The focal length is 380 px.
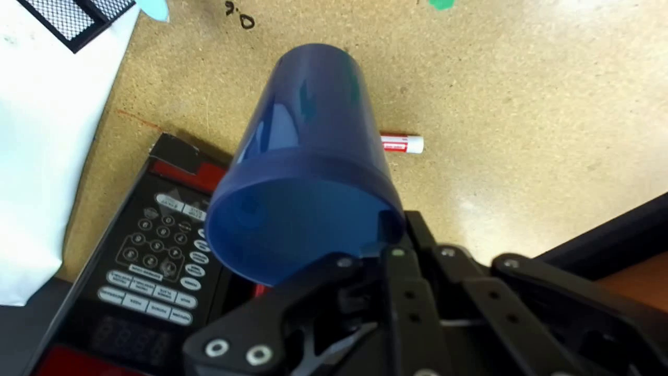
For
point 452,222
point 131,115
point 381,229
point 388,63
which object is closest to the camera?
point 381,229

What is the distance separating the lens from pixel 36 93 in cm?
40.5

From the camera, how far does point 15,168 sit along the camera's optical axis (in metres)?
0.48

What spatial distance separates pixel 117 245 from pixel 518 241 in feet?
1.63

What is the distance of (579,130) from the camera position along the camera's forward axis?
41.2 cm

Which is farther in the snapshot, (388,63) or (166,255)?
(388,63)

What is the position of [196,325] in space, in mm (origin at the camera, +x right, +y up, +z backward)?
(-114, -110, -313)

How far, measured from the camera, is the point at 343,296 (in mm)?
118

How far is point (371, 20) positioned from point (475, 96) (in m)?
0.13

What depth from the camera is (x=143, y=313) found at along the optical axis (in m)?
0.29

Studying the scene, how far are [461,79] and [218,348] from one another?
35.8 centimetres

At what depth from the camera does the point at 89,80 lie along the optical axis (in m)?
0.39

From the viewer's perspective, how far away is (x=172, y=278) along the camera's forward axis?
1.058 feet

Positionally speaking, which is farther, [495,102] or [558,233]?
[558,233]

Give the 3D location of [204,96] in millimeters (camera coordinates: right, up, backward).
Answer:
(-138, 98, -404)

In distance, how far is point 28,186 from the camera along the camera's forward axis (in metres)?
0.49

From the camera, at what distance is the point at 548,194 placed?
48.0 centimetres

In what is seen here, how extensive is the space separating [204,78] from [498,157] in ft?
1.09

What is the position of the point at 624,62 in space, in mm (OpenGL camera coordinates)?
(269, 119, -357)

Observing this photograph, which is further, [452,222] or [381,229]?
[452,222]

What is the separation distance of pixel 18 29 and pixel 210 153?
20.5 centimetres

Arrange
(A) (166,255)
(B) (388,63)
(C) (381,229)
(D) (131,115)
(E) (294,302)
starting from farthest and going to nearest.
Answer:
(D) (131,115) → (B) (388,63) → (A) (166,255) → (C) (381,229) → (E) (294,302)

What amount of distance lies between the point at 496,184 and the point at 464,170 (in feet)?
0.16
